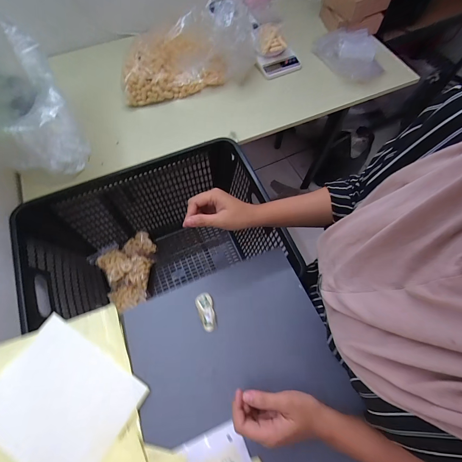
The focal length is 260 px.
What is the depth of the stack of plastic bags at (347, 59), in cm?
82.6
